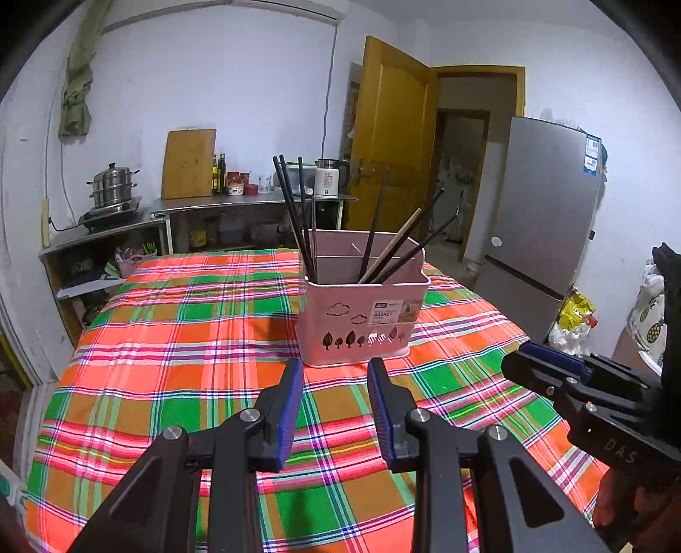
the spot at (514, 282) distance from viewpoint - 105.4 cm
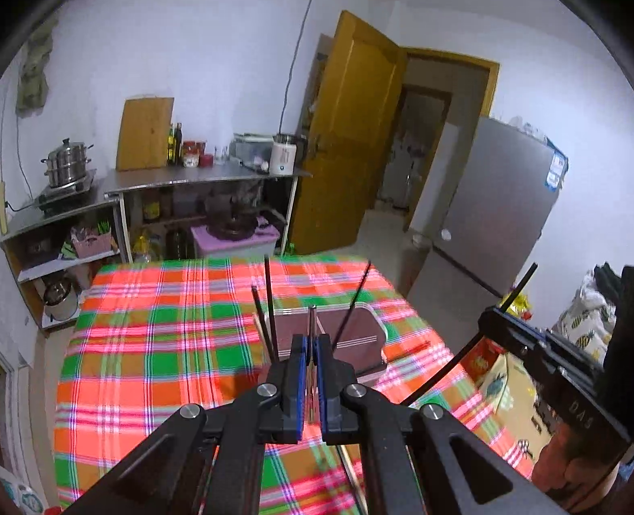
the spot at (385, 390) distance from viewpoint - 36.7 cm
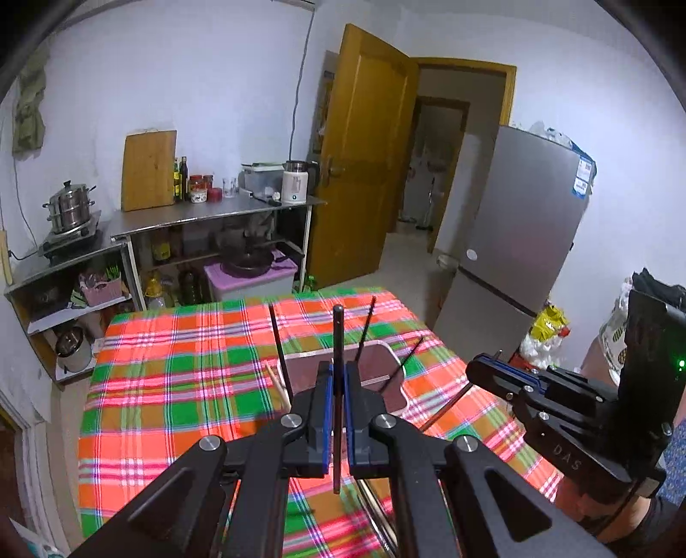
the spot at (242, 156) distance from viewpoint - 141.2 cm
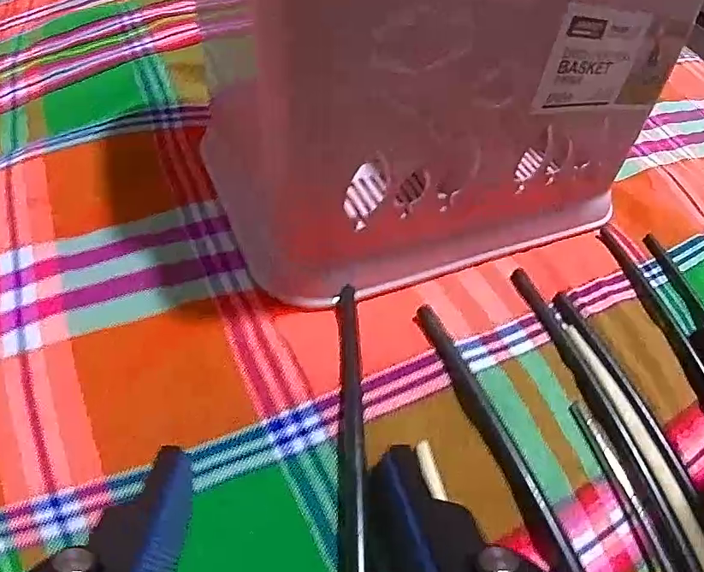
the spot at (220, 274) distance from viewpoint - 15.3 cm
